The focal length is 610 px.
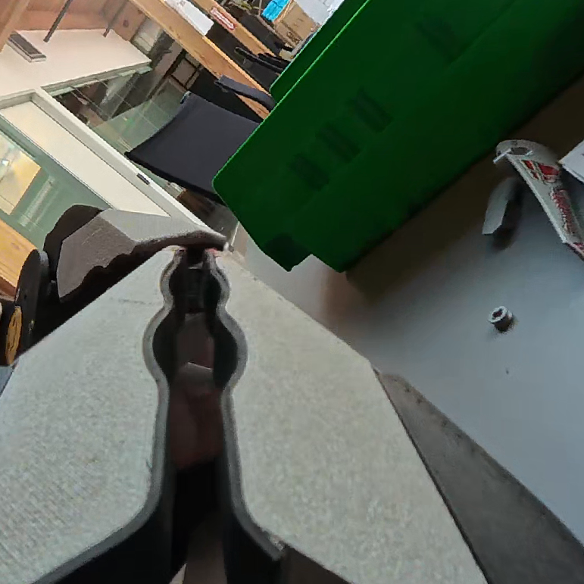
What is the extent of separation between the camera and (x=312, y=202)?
363 mm

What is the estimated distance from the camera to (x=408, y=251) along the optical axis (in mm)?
343

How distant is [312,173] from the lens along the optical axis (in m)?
0.353

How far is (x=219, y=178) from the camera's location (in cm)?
35.8
